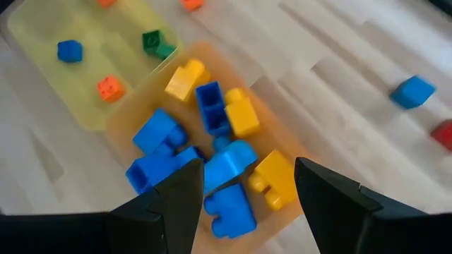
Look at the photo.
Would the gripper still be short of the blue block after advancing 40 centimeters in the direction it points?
no
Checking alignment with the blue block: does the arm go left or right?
right
